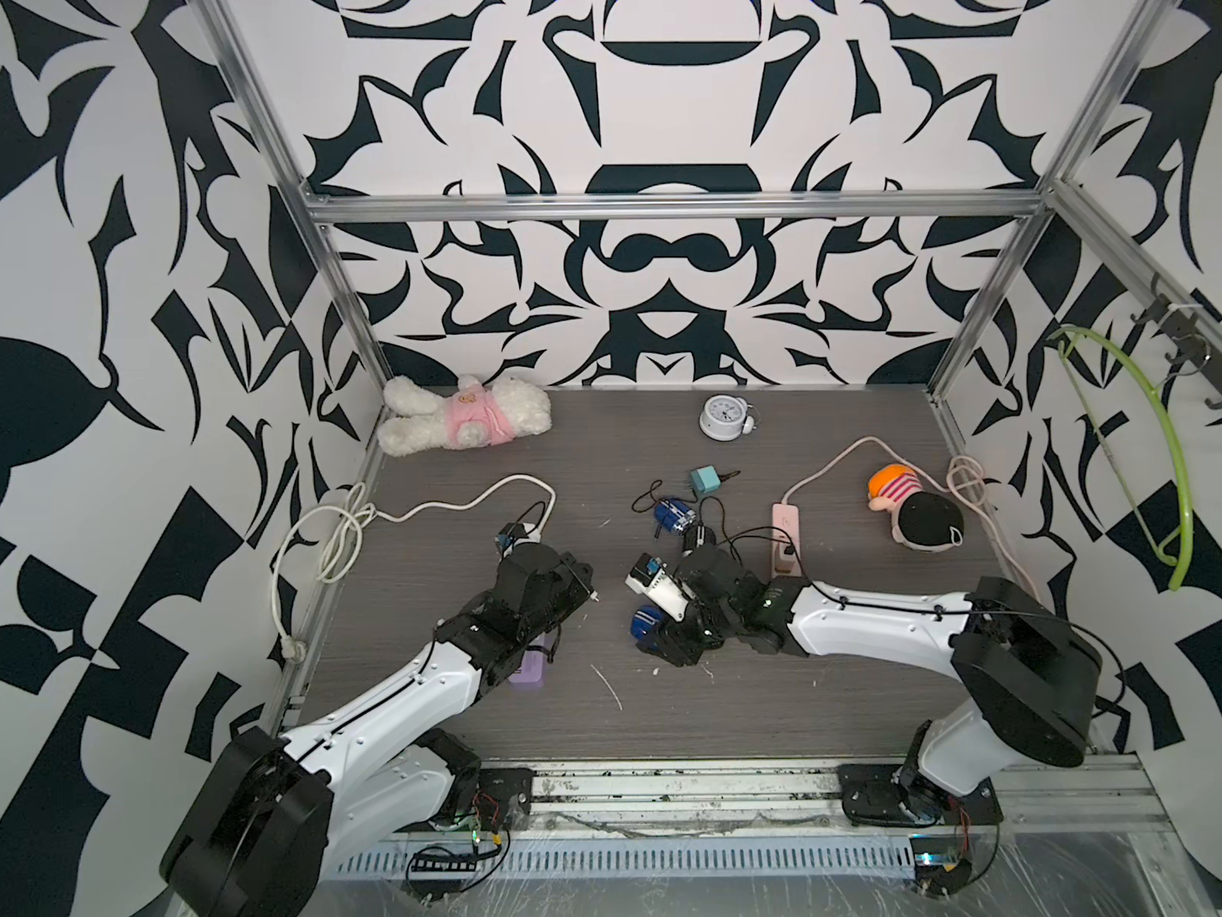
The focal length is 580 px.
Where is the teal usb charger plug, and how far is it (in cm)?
(706, 478), 104.3 cm
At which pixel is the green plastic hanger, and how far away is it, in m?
(1063, 350), 0.887 m
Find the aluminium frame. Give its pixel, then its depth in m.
(1084, 812), 0.744 m
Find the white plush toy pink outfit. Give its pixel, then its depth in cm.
(418, 420), 103.3 cm
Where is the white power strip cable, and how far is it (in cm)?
(291, 648), 88.9 cm
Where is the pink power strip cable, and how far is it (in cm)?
(965, 476), 113.3 cm
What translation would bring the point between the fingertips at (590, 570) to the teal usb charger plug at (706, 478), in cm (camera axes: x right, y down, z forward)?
19.3, -12.6, 18.5
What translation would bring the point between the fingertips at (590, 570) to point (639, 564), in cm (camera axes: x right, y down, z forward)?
7.3, -2.9, -9.9
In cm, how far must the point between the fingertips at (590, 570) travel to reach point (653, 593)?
13.0
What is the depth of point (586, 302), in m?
1.106
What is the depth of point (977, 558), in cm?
99.1
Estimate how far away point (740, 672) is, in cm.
86.0
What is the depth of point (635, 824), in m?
0.743
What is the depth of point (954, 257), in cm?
103.5
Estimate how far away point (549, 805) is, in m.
0.753
